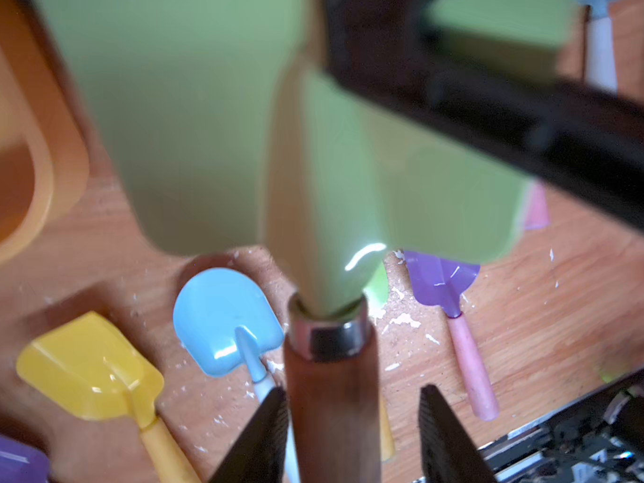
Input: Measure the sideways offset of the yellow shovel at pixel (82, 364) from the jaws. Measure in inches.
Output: The left/right gap between the gripper fingers and the yellow shovel at pixel (82, 364) measures 7.8 inches left.
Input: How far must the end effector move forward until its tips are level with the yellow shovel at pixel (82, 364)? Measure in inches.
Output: The remaining forward travel before the fingers are even with the yellow shovel at pixel (82, 364) is 4.0 inches.
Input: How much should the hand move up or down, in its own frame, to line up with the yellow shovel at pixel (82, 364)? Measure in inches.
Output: The up/down offset of the yellow shovel at pixel (82, 364) from the tool axis, in the end effector's frame, is 4.1 inches down.
